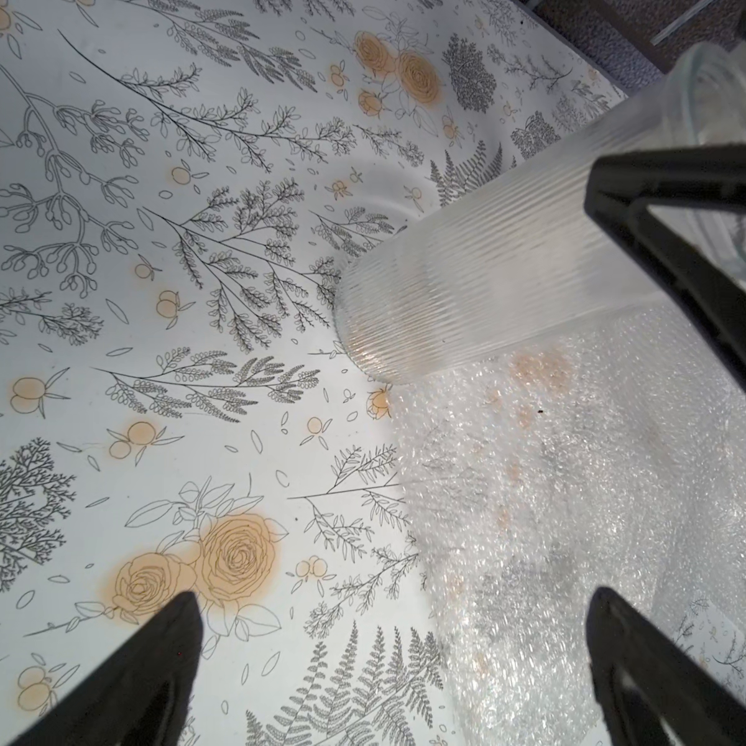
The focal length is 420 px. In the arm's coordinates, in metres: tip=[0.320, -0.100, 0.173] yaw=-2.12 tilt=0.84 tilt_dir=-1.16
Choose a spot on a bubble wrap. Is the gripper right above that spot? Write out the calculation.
Bubble wrap: pixel (596, 464)
Going straight down, the gripper lands at: (233, 521)
Offset right in the picture ≈ 0.322 m
Offset up in the picture ≈ 0.024 m
Picture right, in the arm's axes = (cos(yaw), sin(yaw)) = (cos(-2.12), sin(-2.12)) = (-0.522, -0.853)
Picture up, in the arm's axes = (-sin(yaw), cos(yaw)) = (0.853, -0.522)
Move = offset right × picture right + offset up × picture up = 0.322 × (-0.522, -0.853) + 0.024 × (0.853, -0.522) = (-0.148, -0.287) m
New position = tip + move = (0.320, -0.100) + (-0.148, -0.287) = (0.172, -0.387) m
Length of the move = √((-0.148)² + (-0.287)²) = 0.323 m
Lined up (within 0.02 m)? 0.323 ≥ 0.02, so no
